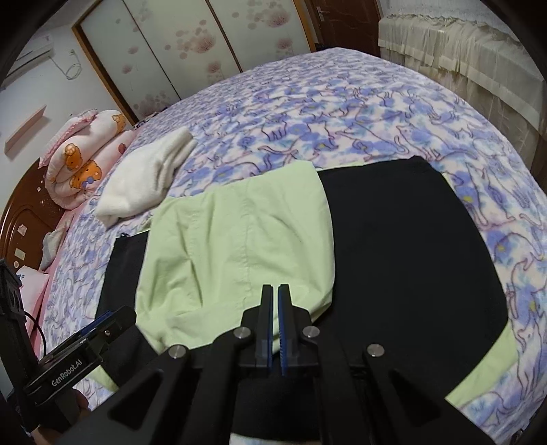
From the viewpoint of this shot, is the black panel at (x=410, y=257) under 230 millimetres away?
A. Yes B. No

A. Yes

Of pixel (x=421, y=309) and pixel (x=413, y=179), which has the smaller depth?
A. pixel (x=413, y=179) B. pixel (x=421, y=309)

B. pixel (x=421, y=309)

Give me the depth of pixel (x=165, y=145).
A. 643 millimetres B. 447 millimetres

B. 447 millimetres

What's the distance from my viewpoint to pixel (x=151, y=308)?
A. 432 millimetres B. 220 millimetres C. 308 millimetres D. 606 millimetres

B. 220 millimetres

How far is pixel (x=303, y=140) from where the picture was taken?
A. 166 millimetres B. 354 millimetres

B. 354 millimetres

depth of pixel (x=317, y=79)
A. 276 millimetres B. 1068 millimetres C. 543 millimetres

C. 543 millimetres

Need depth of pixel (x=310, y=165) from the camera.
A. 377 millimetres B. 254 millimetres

B. 254 millimetres

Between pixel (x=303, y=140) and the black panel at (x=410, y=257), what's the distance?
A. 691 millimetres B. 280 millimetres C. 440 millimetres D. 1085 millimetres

B. 280 millimetres

